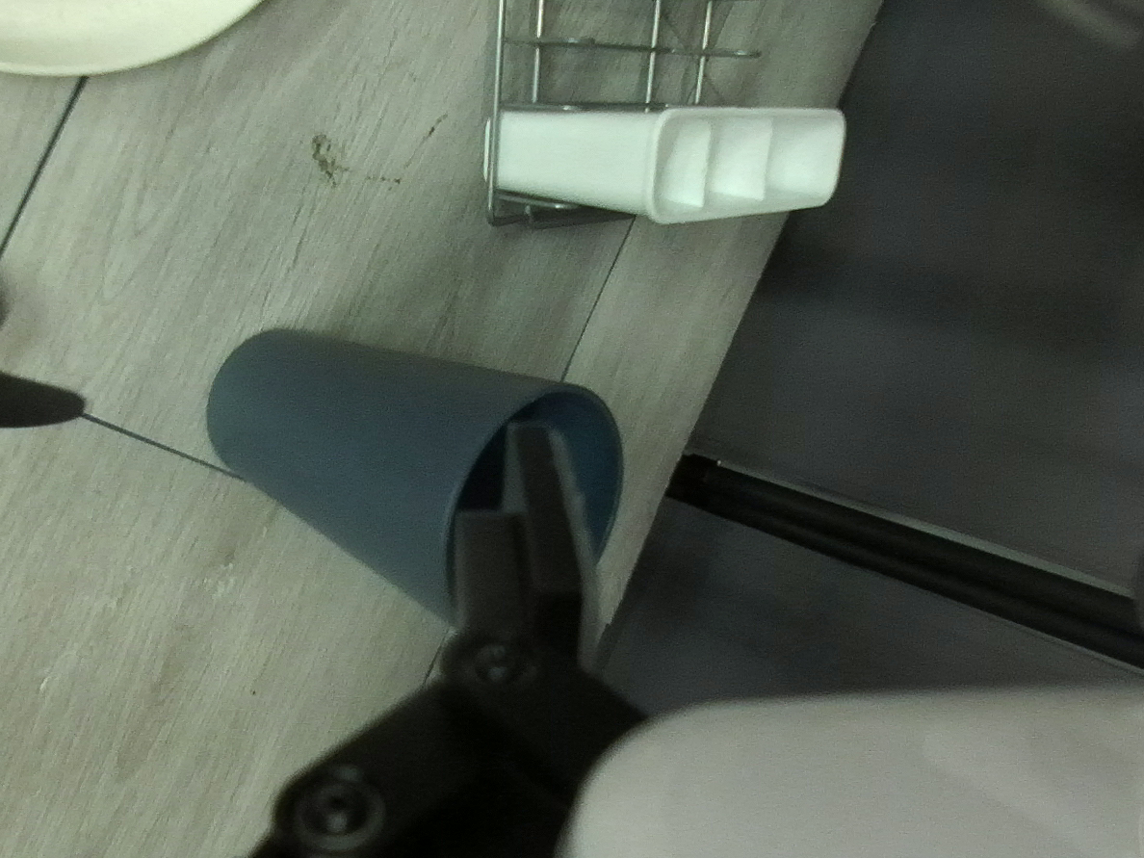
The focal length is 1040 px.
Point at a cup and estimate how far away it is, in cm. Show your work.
Location: (366, 419)
Opposite edges: (387, 579), (431, 358)
Size in pixels = sqrt((431 - 387)**2 + (579 - 358)**2) = 225 px
True size ~ 7.4 cm
Depth = focal length * true size / size in pixels = 1040 * 7.4 / 225 = 34.2 cm
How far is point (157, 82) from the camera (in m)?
0.356
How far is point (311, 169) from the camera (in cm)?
41.1
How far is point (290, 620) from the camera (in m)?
0.476
